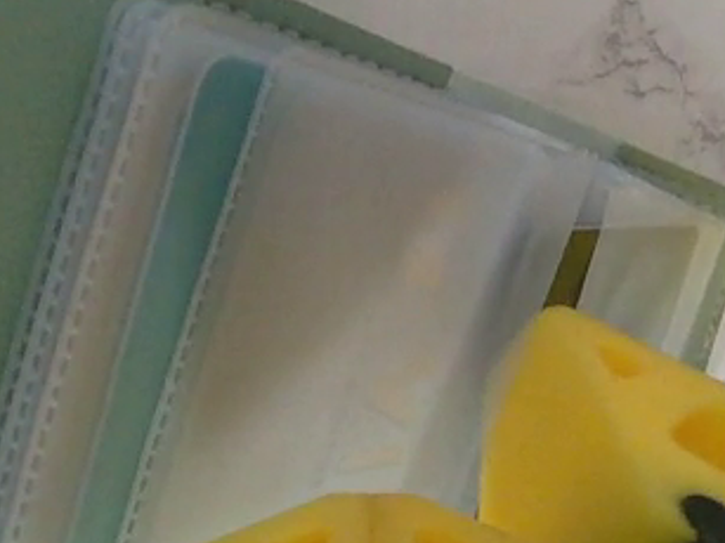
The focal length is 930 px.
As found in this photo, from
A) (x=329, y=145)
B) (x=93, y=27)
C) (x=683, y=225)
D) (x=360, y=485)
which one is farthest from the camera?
(x=683, y=225)

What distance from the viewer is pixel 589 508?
0.086 meters

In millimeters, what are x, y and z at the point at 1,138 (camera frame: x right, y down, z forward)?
(-30, -11, 76)

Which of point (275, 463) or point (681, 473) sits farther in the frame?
point (275, 463)

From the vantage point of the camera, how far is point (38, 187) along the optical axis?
80mm

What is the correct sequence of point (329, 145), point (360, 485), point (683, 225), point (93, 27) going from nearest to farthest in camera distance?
point (93, 27) < point (329, 145) < point (360, 485) < point (683, 225)

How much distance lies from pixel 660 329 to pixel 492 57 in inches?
3.21

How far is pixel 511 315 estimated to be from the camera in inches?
5.53

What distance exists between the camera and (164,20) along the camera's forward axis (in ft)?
0.269

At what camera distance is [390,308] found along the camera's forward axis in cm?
11.9

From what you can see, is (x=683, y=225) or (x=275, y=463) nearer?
(x=275, y=463)

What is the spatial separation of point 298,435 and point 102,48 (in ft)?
0.180

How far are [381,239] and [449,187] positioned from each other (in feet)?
0.041

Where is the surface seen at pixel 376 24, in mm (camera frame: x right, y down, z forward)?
(2, -27, 100)

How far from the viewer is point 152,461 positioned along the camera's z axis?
0.328 feet

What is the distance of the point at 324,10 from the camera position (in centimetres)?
9.5

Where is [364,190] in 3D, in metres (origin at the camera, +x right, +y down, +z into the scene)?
(0.000, -0.010, 0.109)

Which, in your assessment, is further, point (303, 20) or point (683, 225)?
point (683, 225)

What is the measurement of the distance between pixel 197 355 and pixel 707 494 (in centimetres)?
5.2

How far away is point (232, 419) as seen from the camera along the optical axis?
0.106 meters

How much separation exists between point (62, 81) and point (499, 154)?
0.063 metres

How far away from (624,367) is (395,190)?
34 millimetres

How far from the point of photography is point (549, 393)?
0.102 metres
